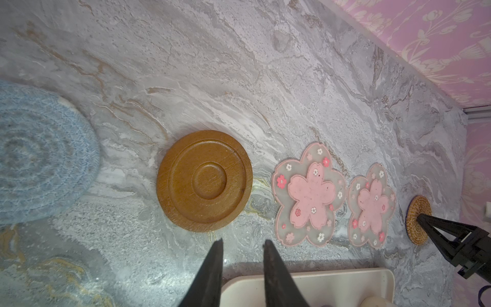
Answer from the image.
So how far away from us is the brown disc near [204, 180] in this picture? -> That's 20.1 cm.
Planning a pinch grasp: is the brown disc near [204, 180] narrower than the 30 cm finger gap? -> yes
